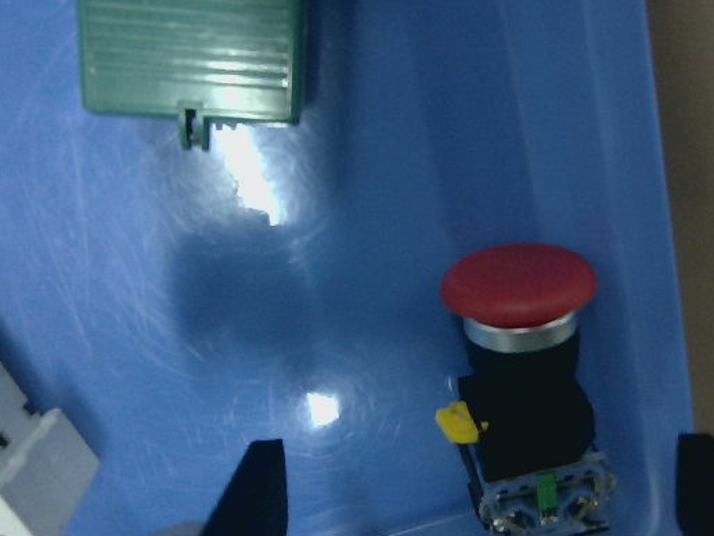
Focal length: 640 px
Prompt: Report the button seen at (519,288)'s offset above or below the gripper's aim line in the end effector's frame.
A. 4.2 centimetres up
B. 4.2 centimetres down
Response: A

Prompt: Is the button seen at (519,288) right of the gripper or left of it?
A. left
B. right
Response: B

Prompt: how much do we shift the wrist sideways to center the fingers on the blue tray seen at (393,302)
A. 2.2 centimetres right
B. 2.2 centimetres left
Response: B

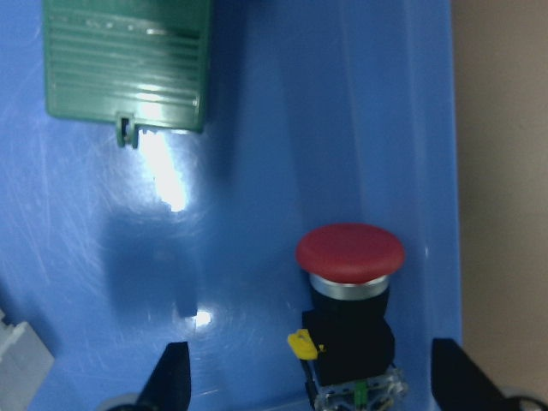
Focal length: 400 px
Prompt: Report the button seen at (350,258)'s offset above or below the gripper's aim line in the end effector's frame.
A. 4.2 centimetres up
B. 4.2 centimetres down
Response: A

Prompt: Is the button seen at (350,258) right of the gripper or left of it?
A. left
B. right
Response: B

